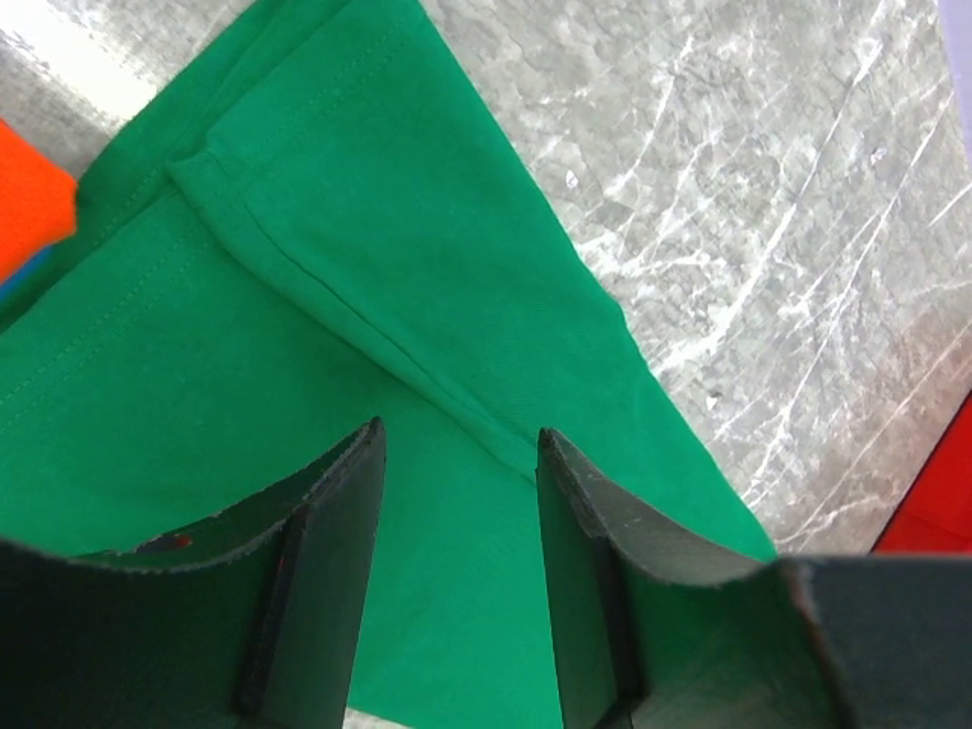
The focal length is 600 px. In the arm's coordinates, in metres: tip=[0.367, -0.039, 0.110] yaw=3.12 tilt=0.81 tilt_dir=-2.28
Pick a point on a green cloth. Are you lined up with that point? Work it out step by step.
Green cloth: pixel (319, 246)
Spot straight below the gripper: (332, 355)
Offset right in the image ≈ -0.003 m
Offset up in the image ≈ 0.040 m
Image right, in the arm's axes = (cos(yaw), sin(yaw)) = (cos(3.12), sin(3.12)) = (-1.000, 0.022)
Image up, in the arm's axes = (-sin(yaw), cos(yaw)) = (-0.022, -1.000)
Move = offset right * image right + offset up * image up = -0.003 * (-1.000, 0.022) + 0.040 * (-0.022, -1.000) = (0.002, -0.040) m
Target = tip + move = (0.367, -0.039) + (0.002, -0.040) = (0.369, -0.079) m
Length of the move = sqrt(0.002^2 + (-0.040)^2) = 0.040 m
Lined up (within 0.02 m)? 0.040 >= 0.02, so no
